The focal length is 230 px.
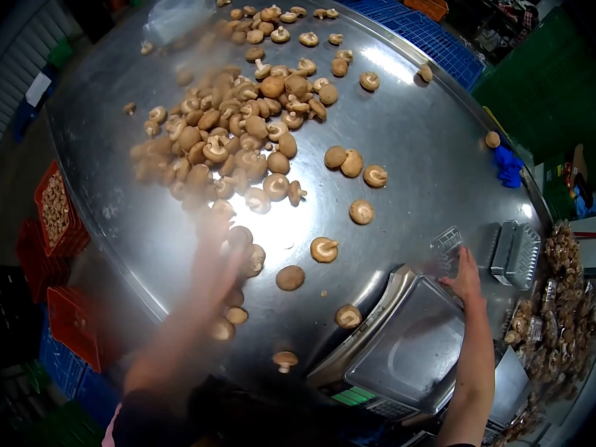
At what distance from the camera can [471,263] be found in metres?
0.427

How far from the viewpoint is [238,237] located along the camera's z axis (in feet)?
1.453

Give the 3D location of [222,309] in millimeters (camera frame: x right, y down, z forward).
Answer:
(-149, 173, 419)

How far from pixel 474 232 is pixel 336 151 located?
0.470 m

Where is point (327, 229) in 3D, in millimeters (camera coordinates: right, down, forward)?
(63, 12, 488)

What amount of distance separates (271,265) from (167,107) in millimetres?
486

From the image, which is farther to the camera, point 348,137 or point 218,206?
point 348,137

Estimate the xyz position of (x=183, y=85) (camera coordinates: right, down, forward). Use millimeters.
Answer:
(-314, -375, 488)

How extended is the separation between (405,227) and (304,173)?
0.883 feet

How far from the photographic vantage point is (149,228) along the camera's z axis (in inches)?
17.81

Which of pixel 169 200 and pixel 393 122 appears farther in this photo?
pixel 393 122

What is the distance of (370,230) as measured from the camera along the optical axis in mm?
491

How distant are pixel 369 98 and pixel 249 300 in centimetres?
57.7

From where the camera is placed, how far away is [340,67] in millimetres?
496

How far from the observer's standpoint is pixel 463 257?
17.55 inches

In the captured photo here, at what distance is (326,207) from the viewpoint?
1.614ft

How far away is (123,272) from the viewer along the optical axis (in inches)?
15.99

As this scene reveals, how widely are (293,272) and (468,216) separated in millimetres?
512

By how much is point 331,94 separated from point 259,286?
0.477 metres

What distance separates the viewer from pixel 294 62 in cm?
52.1

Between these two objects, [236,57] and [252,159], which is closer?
[252,159]
